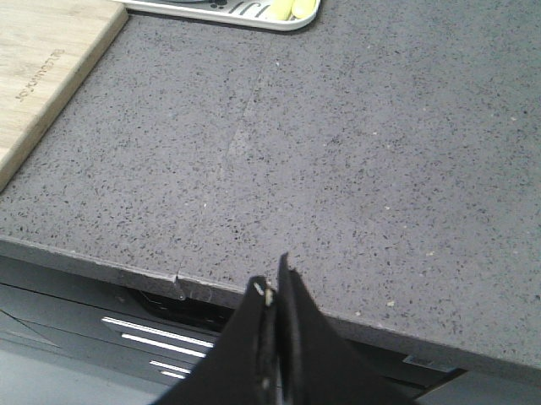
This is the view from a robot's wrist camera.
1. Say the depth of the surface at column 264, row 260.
28.5 cm
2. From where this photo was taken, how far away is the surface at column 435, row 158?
33.4 cm
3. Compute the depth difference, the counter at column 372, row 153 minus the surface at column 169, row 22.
-10.1 cm
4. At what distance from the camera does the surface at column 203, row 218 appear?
30.4 cm
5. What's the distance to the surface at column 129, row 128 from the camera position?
35.6 cm
